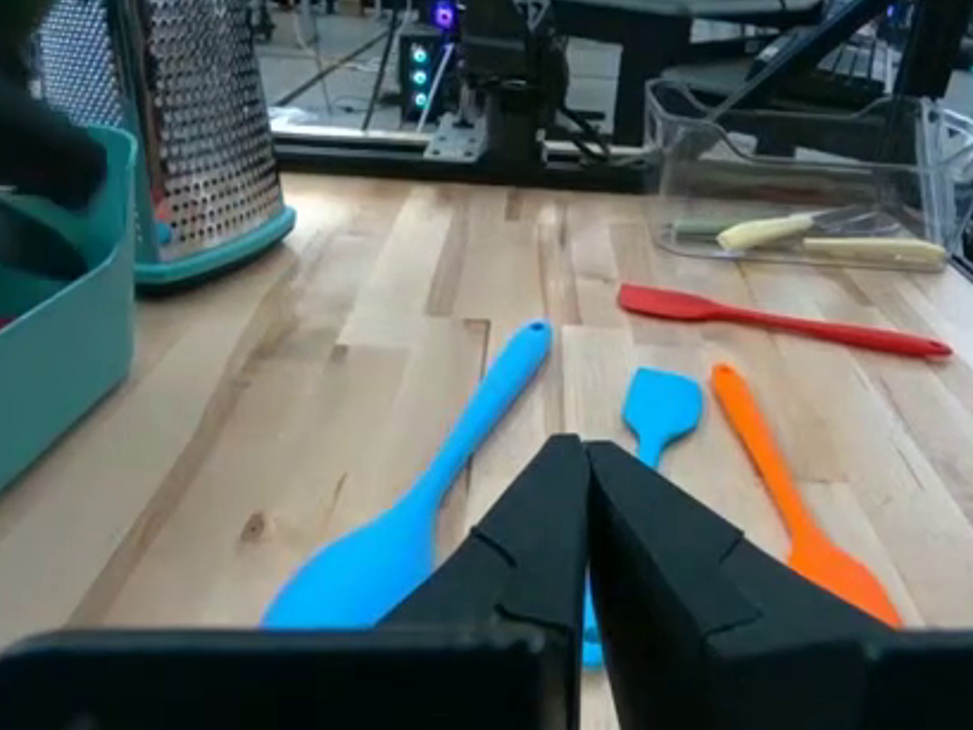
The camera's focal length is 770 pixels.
What's the lateral misalignment of the blue spatula at (662,407) relative to the jaws in cm? No need to be exact. Leave out the unit. Use signs: + is left.
-7
Would the blue spatula at (662,407) remain out ahead of the end effector after it moves 60 centimetres forward? True or false?
False.
